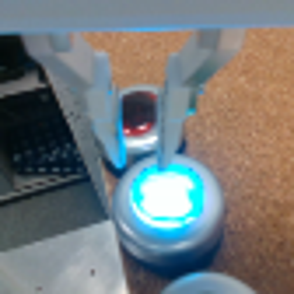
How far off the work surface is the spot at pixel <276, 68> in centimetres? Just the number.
0.0
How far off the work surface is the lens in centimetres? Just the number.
22.2
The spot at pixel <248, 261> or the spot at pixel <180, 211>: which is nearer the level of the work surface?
spot at pixel <248, 261>
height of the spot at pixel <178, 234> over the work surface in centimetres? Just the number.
3.7
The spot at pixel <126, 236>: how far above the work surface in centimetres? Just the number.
3.3
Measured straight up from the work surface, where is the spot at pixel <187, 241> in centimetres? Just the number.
3.4
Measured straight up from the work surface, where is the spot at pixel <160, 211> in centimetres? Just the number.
4.4
